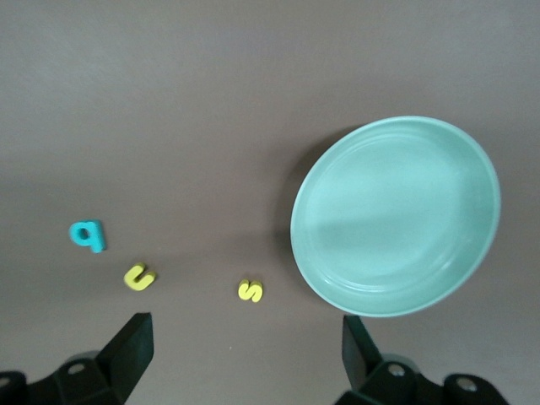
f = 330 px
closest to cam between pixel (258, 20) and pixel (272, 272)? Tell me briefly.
Pixel (258, 20), I think.
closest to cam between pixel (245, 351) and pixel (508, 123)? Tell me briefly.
Pixel (508, 123), I think.
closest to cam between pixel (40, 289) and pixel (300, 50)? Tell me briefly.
Pixel (300, 50), I think.
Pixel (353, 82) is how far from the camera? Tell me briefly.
286 millimetres from the camera.
